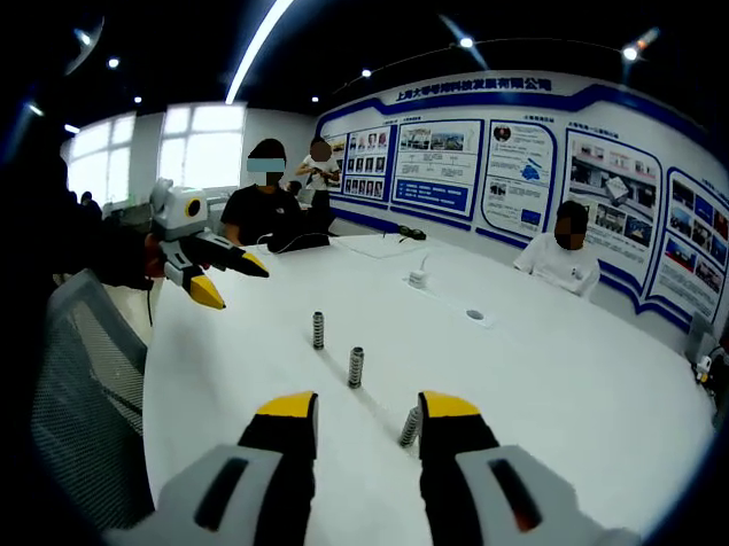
the spot at (518,215) range from camera: 1.80m
shallower of the spot at (458,85) and the spot at (255,388): the spot at (255,388)
the spot at (404,259) distance from lens: 0.80m
the spot at (542,164) compared to the spot at (516,211), nearer: the spot at (542,164)
the spot at (443,380) z distance from camera: 0.29m
the spot at (458,85) to the spot at (255,388) straight line: 2.99m
